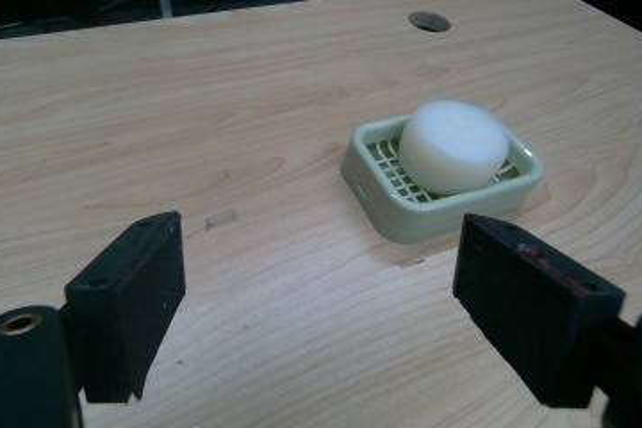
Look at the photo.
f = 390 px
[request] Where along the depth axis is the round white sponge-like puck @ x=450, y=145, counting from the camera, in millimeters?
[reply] approximately 238 millimeters
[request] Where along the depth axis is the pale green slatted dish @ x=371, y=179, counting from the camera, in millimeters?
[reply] approximately 249 millimeters
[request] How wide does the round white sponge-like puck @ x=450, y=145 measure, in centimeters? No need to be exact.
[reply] approximately 7 centimeters
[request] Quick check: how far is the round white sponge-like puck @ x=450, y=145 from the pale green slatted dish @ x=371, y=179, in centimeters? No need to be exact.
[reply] approximately 5 centimeters
